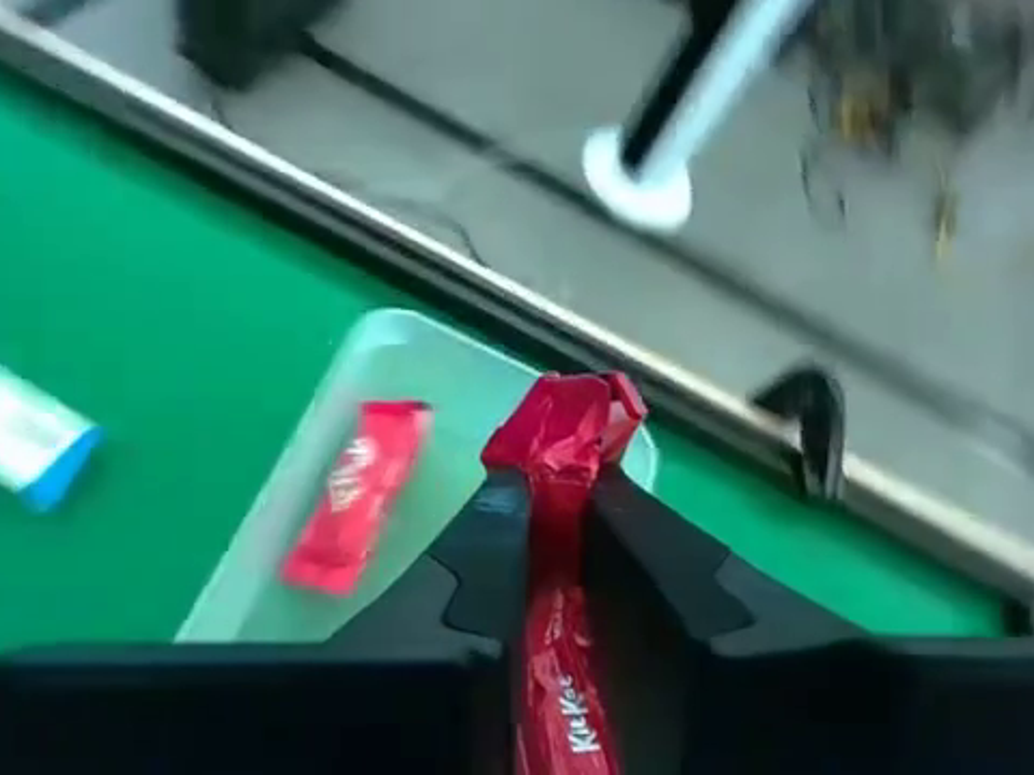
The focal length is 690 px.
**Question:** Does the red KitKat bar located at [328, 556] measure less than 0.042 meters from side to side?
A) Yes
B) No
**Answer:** A

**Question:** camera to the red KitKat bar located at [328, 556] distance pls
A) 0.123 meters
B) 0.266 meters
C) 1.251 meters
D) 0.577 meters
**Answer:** B

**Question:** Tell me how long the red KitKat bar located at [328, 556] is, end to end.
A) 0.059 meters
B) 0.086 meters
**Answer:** B

